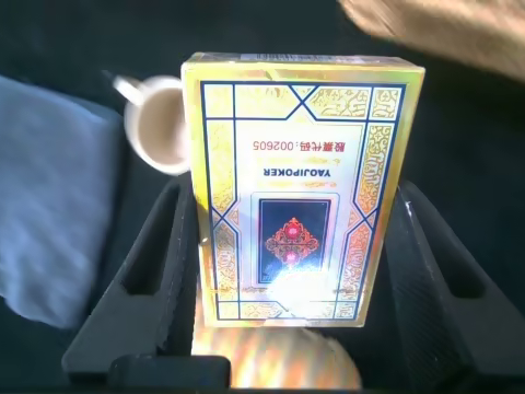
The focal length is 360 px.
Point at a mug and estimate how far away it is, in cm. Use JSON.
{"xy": [154, 118], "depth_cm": 21.9}
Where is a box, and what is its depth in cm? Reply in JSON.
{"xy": [299, 118], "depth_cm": 10.3}
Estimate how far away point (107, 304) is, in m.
0.084
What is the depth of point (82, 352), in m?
0.074
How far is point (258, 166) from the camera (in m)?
0.111
